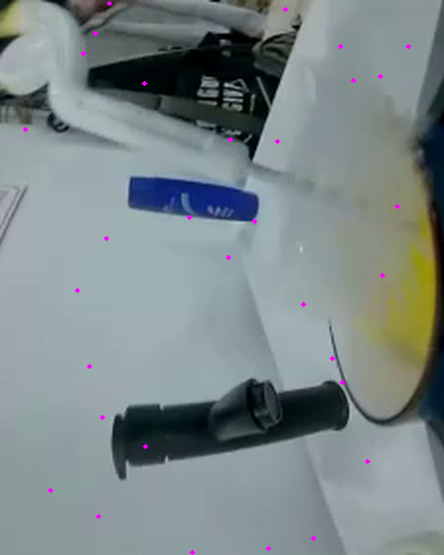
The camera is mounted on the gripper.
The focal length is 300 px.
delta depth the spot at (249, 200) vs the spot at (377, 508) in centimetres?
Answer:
24.4
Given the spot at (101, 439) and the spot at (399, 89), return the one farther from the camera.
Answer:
spot at (101, 439)
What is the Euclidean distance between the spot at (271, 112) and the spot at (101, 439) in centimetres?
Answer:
45.3
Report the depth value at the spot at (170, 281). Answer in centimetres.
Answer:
41.7
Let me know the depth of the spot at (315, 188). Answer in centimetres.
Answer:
29.5
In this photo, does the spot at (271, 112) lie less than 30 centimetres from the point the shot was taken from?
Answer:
No.
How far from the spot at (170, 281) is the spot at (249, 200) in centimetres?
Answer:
16.2
